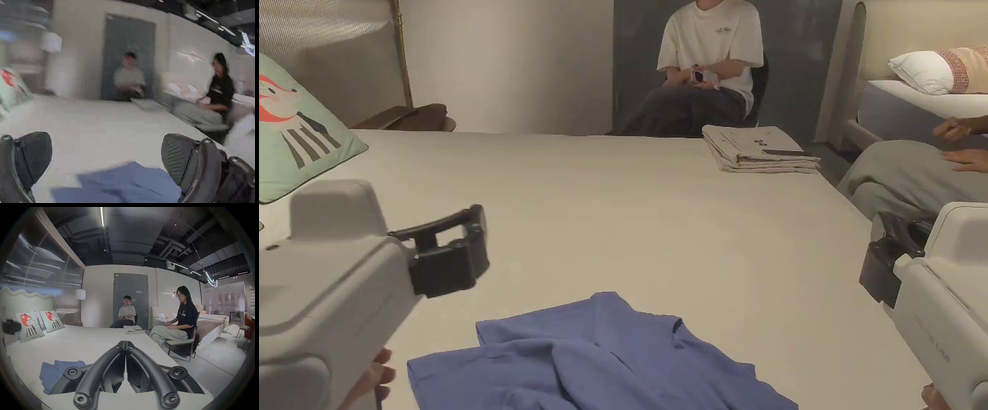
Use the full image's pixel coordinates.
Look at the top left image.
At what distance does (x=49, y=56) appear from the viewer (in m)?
2.311

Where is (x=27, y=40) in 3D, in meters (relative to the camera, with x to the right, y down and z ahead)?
(-1.644, -0.966, 1.322)

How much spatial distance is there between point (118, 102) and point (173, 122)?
0.708 meters

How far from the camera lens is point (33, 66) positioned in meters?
1.706

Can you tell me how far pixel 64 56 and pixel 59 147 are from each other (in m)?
2.606

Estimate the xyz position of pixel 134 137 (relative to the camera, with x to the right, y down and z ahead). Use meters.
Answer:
(0.050, 0.217, 0.713)

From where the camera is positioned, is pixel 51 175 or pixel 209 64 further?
pixel 209 64

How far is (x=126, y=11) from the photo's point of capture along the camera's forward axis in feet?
8.214

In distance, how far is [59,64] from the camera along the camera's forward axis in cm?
243.3

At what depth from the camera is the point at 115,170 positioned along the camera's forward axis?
1.408ft

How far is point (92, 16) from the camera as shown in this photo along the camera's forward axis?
7.656 ft

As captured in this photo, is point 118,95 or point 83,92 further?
point 83,92

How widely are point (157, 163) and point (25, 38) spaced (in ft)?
7.453

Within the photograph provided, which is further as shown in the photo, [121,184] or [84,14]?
[84,14]

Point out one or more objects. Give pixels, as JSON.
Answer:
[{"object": "shirt", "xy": [119, 189]}]

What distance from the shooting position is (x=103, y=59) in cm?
271.1

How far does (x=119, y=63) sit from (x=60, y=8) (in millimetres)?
2170

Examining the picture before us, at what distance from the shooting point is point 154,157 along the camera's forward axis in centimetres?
54.1
